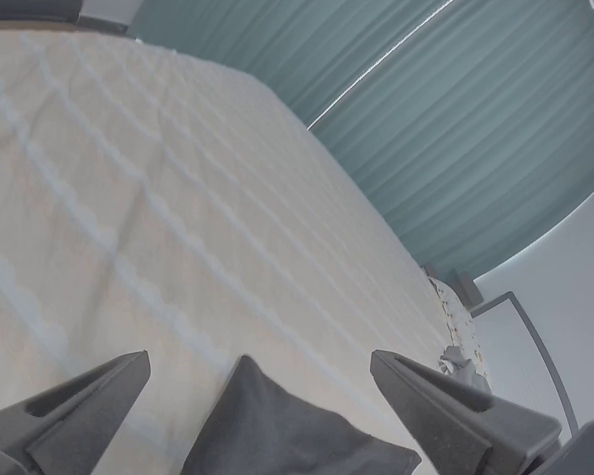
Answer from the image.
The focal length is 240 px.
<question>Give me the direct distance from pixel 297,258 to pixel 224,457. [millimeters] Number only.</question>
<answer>273</answer>
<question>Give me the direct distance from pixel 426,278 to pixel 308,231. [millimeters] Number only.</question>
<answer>1228</answer>
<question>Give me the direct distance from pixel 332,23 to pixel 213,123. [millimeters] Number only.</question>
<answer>1335</answer>
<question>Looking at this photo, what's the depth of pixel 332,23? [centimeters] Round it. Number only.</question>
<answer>115</answer>
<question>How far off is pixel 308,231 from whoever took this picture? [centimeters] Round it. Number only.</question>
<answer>45</answer>
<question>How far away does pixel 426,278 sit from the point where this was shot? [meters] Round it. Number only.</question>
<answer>1.38</answer>
